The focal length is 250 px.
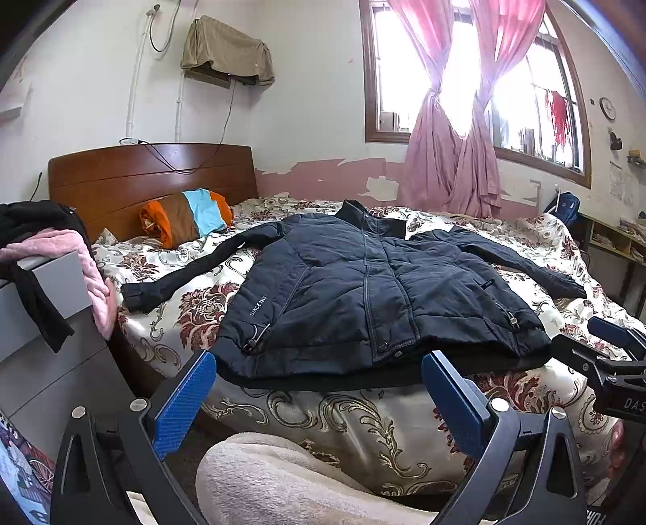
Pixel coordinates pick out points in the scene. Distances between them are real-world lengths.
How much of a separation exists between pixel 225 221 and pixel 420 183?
118.6 centimetres

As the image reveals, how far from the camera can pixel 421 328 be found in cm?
25.3

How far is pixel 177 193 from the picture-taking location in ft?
3.456

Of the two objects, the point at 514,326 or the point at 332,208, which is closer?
the point at 514,326

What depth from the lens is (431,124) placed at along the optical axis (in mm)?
1214

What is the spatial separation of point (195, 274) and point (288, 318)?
0.279 meters

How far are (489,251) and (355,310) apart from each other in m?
0.459

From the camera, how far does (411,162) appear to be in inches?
54.22

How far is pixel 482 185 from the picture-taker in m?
1.206

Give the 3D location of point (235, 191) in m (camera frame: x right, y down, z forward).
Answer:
(-0.576, -0.624, 1.585)

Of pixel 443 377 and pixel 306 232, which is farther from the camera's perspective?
pixel 306 232

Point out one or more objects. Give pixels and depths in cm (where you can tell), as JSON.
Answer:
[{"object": "floral bedspread", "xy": [331, 408], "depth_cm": 29.1}, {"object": "dark navy padded jacket", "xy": [363, 291], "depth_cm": 35.3}, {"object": "white fluffy blanket", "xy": [283, 477]}, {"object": "wooden headboard", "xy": [154, 174], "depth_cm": 96.8}, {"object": "grey cabinet", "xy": [75, 367]}]

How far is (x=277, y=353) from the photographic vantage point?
296mm

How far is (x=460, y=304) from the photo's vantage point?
0.910 ft

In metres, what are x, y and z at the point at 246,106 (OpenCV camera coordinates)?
(-0.566, -1.377, 1.553)

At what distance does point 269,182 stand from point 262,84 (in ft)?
2.795

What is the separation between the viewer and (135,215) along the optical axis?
90.6cm

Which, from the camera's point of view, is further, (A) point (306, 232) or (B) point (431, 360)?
(A) point (306, 232)
